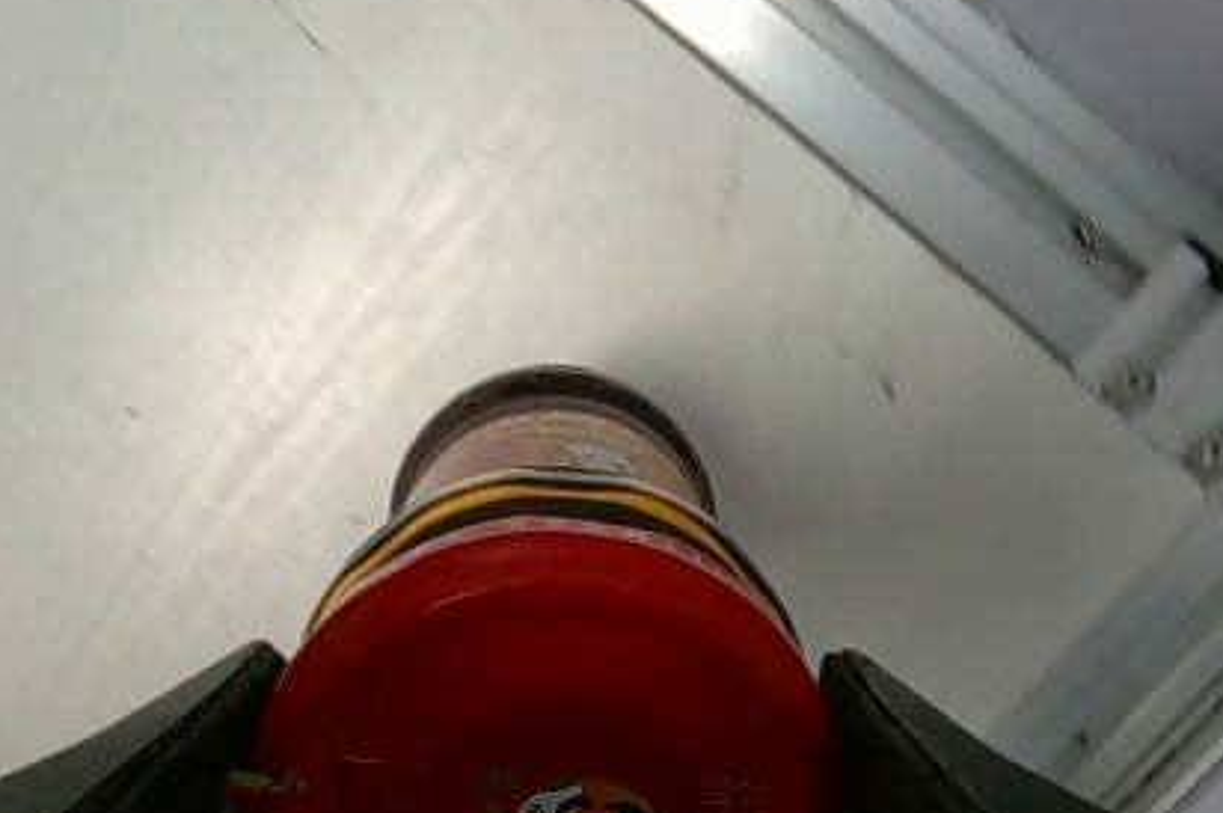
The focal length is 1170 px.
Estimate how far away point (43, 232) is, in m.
0.299
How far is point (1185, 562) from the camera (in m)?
0.313
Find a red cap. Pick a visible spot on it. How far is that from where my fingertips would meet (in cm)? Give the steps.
Where the fingertips would meet: pixel (556, 672), depth ≈ 14.9 cm
Red cap: pixel (550, 746), depth ≈ 12.0 cm
Ahead = object depth − fingertip depth = 12.0 − 14.9 = -2.9 cm
Right of the fingertips ≈ 0.1 cm
Down from the fingertips ≈ 0.4 cm
Distance = √(ahead² + right² + down²) = √((-2.9)² + 0.1² + 0.4²) = 2.9 cm
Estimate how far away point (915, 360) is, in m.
0.292
